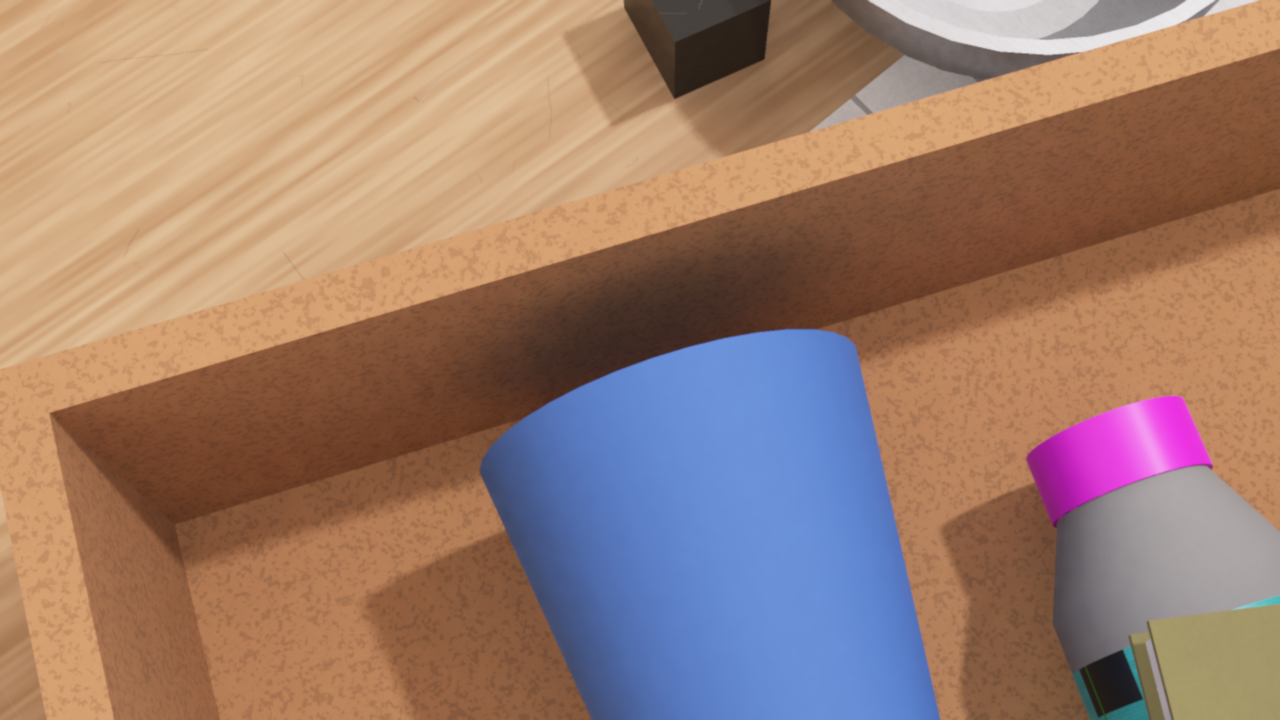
Estimate the camera's range to the bottle at column 1143, row 541. (Unit: m) Round it. Digits only.
Answer: 0.29
I'm wondering how far the point at column 654, row 140 is from the bottle at column 1143, row 541. (Unit: m) Round it. Digits only.
Answer: 0.13
What is the depth value of the point at column 352, row 6? (Unit: m) Round it. Digits only.
Answer: 0.38
What's the length of the vector from the point at column 352, row 6 to the point at column 594, row 120? (Unit: m) Round it. Digits only.
Answer: 0.06
